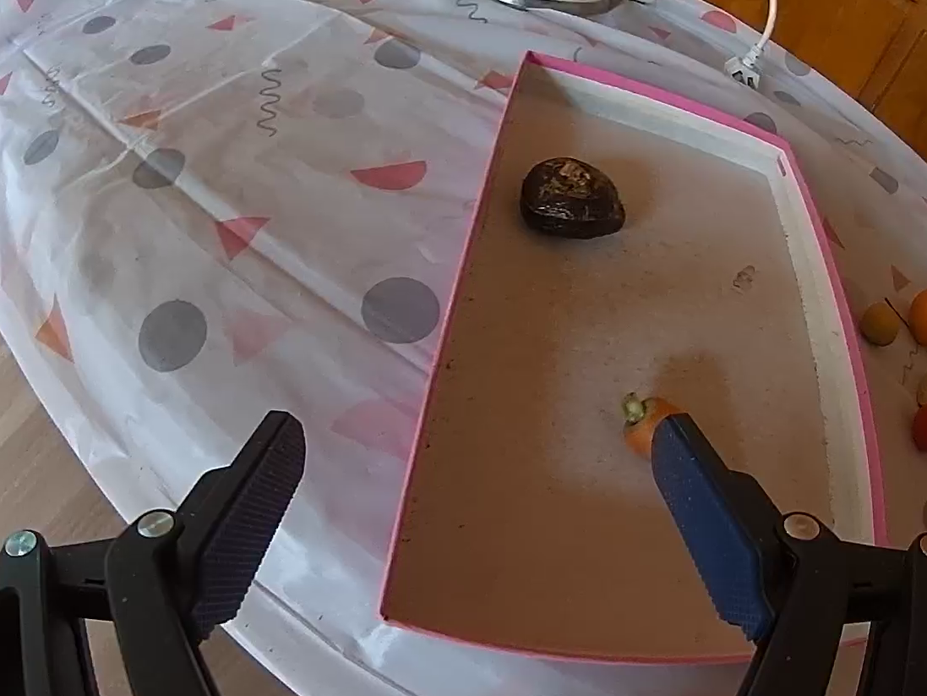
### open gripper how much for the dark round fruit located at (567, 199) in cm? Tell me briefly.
4.5 cm or so.

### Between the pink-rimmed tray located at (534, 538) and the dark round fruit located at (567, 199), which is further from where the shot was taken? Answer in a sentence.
The dark round fruit is further away.

